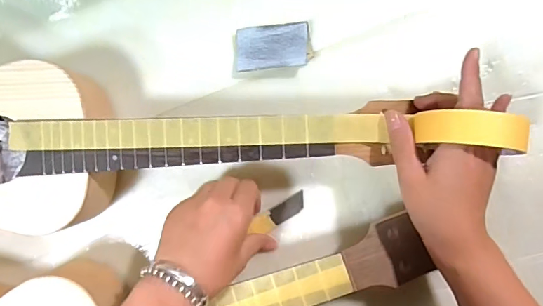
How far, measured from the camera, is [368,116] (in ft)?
1.147

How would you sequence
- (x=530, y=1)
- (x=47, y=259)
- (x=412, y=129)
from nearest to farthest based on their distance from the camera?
(x=412, y=129), (x=530, y=1), (x=47, y=259)

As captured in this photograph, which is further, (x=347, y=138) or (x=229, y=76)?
(x=229, y=76)

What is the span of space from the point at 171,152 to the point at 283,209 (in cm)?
12.3

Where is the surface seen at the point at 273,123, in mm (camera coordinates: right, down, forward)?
(1, -25, 349)

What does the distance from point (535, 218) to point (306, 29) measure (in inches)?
10.91

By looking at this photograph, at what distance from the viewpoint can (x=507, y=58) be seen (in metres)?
0.392

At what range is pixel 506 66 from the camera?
0.393 meters

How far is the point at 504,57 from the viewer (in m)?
0.392

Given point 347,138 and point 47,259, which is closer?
point 347,138

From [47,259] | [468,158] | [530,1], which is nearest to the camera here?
[468,158]

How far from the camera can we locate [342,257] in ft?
1.152

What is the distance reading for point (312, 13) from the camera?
41.5cm

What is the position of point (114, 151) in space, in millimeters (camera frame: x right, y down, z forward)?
(-132, -1, 353)

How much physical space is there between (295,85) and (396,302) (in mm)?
225

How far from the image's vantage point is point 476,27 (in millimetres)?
396

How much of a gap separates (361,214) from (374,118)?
0.330ft

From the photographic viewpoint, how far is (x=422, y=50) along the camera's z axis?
405 mm

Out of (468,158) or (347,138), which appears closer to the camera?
(468,158)

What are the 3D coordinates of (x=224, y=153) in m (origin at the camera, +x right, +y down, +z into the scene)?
(-0.039, 0.000, 0.351)

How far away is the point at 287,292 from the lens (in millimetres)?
348

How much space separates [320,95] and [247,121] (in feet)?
0.285

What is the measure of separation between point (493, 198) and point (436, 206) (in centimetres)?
12.4
